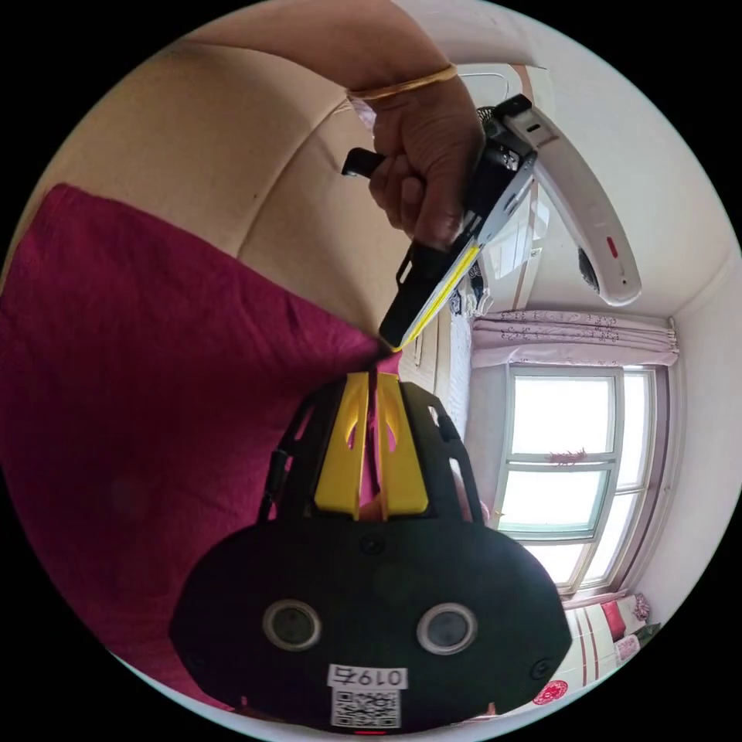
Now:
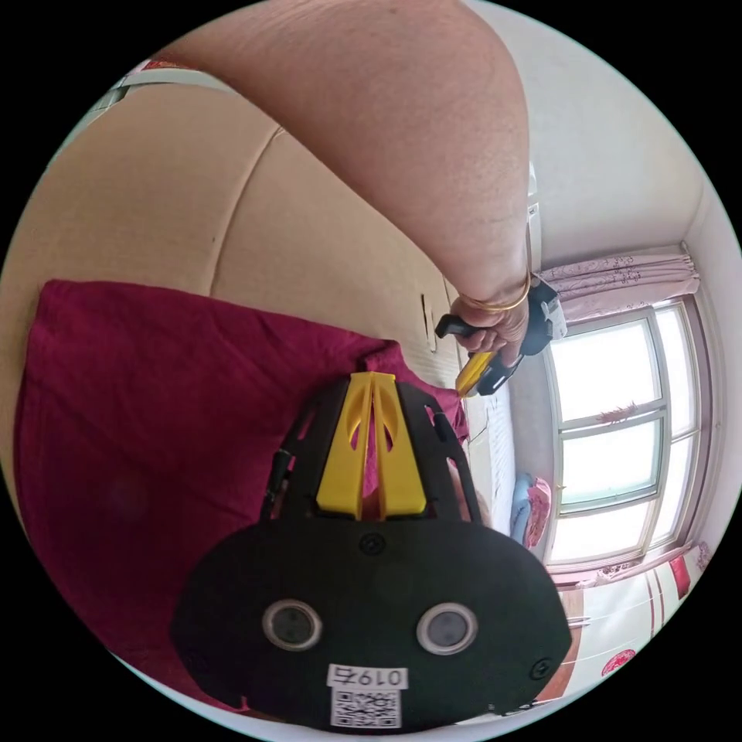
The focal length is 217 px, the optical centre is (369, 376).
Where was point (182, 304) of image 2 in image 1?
[207, 260]
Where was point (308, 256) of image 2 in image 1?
[337, 246]
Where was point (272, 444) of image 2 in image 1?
[271, 441]
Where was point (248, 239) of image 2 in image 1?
[288, 209]
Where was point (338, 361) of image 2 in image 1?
[344, 360]
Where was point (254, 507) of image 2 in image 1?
[245, 505]
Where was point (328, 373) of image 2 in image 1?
[334, 372]
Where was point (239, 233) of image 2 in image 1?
[281, 198]
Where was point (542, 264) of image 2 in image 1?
[528, 304]
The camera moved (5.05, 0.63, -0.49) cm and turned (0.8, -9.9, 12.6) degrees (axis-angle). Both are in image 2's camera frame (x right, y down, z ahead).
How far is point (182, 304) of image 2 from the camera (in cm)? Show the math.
Match in image 1: (207, 260)
Lens distortion: too large to triangulate
Depth ≈ 12.8 cm
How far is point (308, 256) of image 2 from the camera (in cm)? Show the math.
Match in image 1: (337, 246)
Lens distortion: too large to triangulate
Depth ≈ 26.2 cm
